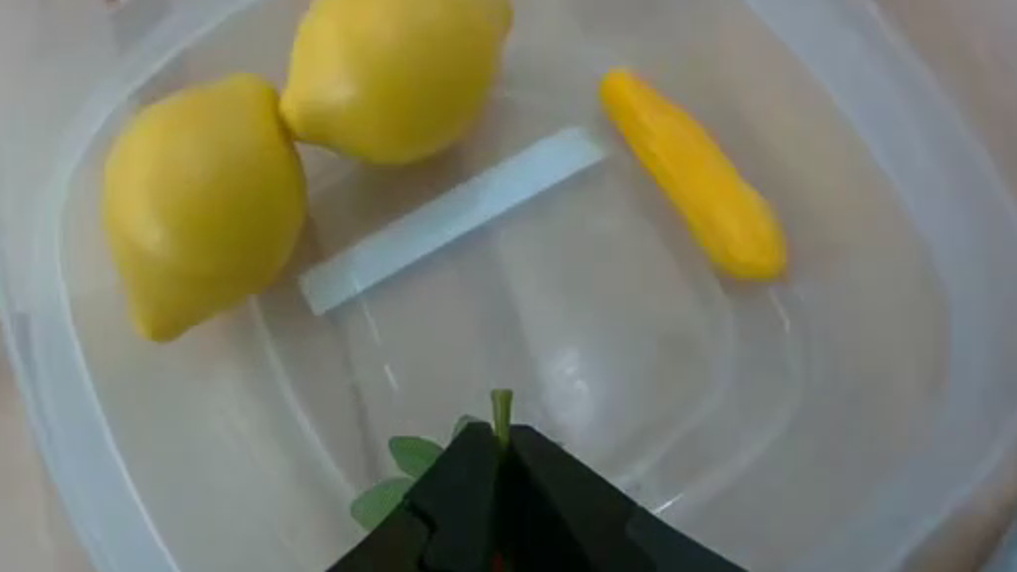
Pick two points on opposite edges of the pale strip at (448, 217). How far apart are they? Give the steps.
Physical size ≈ 8.9 cm
Edges: (304, 297), (594, 137)
Size in pixels = √((594 - 304)² + (297 - 137)²) = 331 px
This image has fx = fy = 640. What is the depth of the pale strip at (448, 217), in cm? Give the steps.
Depth = focal length · physical size / size in pixels = 640 · 8.9 / 331 = 17.2 cm
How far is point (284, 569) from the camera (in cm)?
16.7
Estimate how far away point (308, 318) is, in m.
0.171
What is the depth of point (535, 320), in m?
0.167
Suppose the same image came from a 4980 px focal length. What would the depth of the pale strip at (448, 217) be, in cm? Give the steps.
Depth = focal length · physical size / size in pixels = 4980 · 8.9 / 331 = 133.9 cm
